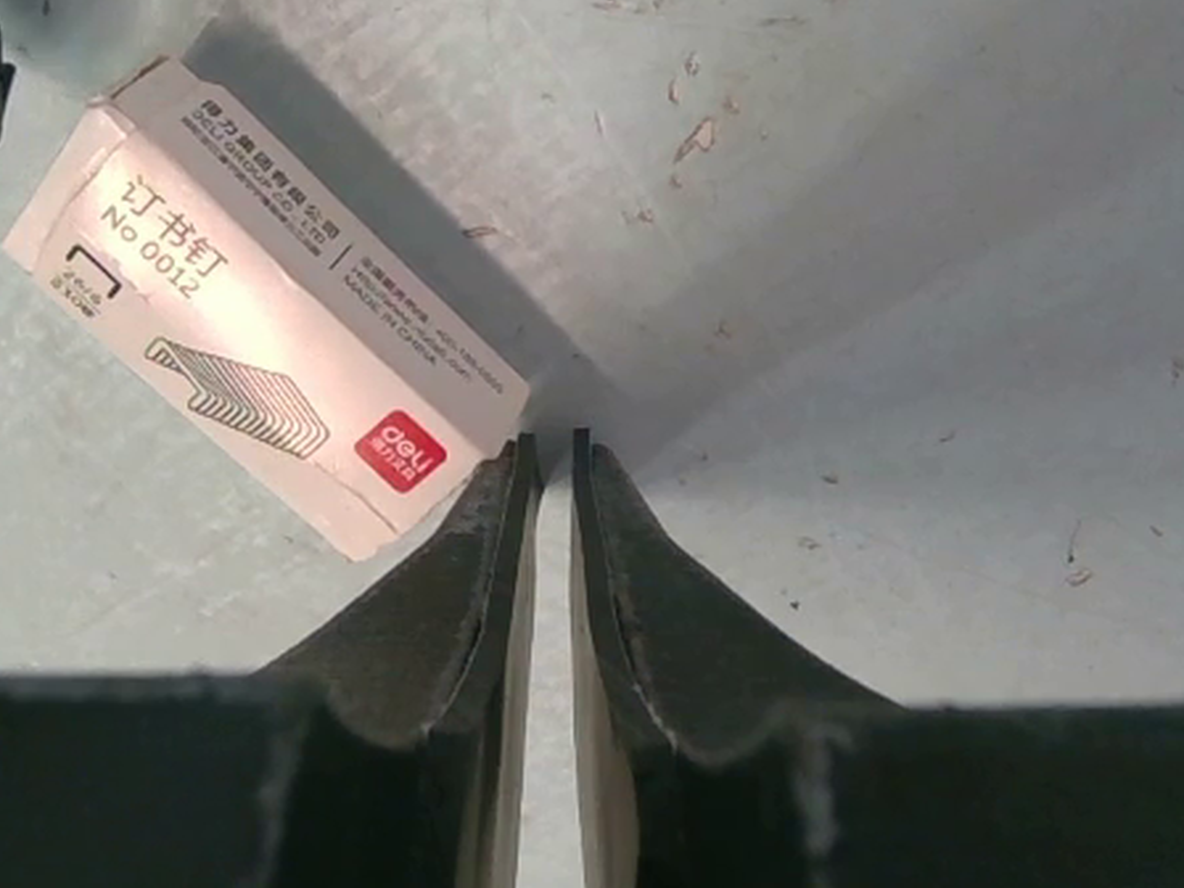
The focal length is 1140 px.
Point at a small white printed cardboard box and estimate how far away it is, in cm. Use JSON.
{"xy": [183, 233], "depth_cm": 12.5}
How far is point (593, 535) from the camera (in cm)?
10.8
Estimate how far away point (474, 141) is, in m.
0.133
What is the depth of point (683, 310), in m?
0.137
